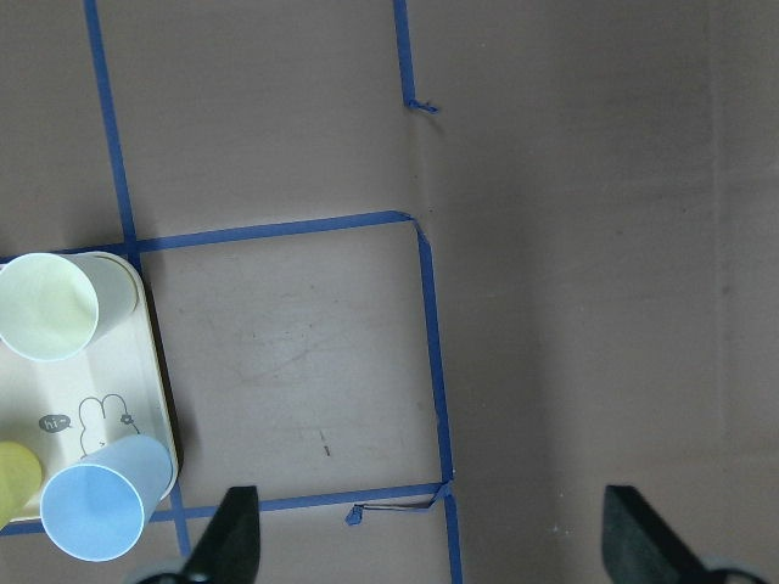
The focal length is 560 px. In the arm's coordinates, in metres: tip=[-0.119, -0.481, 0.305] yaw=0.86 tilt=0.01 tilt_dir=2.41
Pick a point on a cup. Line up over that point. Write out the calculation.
Cup: pixel (99, 504)
Spot straight below the gripper: (410, 322)
Gap right in the picture ~ -0.260 m
Gap up in the picture ~ -0.139 m
Picture right, in the arm's axes = (cos(yaw), sin(yaw)) = (cos(0.86), sin(0.86)) = (0.652, 0.758)
Picture up, in the arm's axes = (-sin(yaw), cos(yaw)) = (-0.758, 0.652)
Move = gap right * picture right + gap up * picture up = -0.260 * (0.652, 0.758) + (-0.139) * (-0.758, 0.652) = (-0.064, -0.288) m
Goal = tip + move = (-0.119, -0.481) + (-0.064, -0.288) = (-0.183, -0.769) m
Length of the move = sqrt((-0.064)**2 + (-0.288)**2) = 0.295 m
Lined up to begin with (within 0.02 m)? 0.295 >= 0.02, so no
